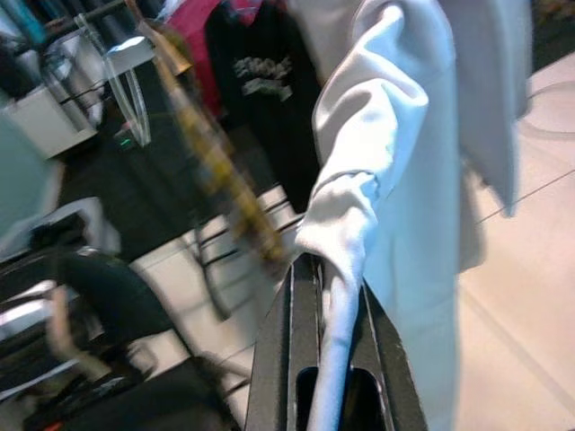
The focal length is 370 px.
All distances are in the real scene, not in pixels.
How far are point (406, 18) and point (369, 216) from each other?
9.8 centimetres

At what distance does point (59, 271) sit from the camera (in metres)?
0.52

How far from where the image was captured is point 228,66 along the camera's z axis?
0.89 meters

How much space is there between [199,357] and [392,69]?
60.1 centimetres

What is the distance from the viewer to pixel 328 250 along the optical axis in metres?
0.08

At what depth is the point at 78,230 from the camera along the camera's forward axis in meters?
1.04

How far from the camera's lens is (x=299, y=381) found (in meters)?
0.07

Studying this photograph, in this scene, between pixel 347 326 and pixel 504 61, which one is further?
pixel 504 61

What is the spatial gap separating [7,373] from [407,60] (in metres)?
0.60

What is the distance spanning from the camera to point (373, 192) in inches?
3.51

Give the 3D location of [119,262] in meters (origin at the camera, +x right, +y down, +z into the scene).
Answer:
(-0.253, 0.074, 0.538)

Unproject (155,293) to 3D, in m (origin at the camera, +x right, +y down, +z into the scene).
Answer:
(-0.207, 0.124, 0.559)

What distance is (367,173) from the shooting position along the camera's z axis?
0.299ft

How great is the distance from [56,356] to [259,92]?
0.69 metres

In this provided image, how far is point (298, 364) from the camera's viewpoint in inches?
2.60

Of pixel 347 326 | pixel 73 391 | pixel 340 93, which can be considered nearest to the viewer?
pixel 347 326

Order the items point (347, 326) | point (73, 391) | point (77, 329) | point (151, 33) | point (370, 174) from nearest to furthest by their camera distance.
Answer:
point (347, 326) → point (370, 174) → point (77, 329) → point (151, 33) → point (73, 391)

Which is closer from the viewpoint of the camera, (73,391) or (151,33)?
(151,33)

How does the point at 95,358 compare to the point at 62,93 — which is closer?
the point at 95,358

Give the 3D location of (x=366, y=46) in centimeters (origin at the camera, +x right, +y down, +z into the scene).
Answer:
(2.9, -6.4, 13.9)

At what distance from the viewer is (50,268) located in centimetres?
51.6
